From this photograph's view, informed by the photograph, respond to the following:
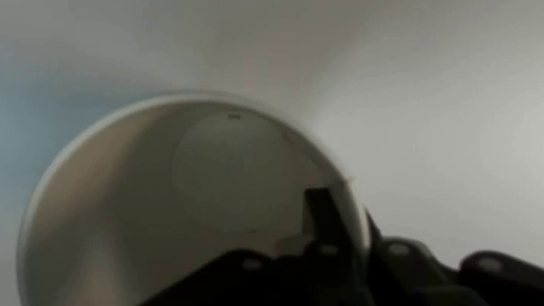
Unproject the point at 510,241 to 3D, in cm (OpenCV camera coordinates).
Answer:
(12.0, 4.5, 29.0)

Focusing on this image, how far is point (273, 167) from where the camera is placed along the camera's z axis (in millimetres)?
262

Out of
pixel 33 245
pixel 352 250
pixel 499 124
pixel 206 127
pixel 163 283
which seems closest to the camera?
pixel 352 250

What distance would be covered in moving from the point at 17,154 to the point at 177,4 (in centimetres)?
12.0

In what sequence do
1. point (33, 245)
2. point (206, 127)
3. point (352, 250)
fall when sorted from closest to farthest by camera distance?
point (352, 250) → point (33, 245) → point (206, 127)

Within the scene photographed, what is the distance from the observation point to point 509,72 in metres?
0.28

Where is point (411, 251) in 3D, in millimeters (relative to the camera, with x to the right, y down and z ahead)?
(32, 23, 130)

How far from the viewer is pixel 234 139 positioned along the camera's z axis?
25.9cm

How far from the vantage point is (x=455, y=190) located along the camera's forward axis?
0.29m

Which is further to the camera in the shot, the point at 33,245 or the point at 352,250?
the point at 33,245

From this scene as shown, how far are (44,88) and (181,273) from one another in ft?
0.43

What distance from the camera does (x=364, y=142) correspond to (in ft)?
0.94

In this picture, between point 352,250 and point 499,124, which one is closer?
point 352,250

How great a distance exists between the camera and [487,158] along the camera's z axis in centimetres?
28.4

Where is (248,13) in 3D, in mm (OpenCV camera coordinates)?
(-12, -69, 276)

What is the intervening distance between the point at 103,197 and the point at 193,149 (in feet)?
0.21

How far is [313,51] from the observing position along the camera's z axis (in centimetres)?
27.8

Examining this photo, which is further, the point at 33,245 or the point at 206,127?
the point at 206,127

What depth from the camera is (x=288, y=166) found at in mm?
263

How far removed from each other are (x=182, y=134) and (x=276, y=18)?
0.248 ft

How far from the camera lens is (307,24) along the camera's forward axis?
10.88 inches

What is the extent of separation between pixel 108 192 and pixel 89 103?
0.10m

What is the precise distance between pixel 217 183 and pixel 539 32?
0.17 meters
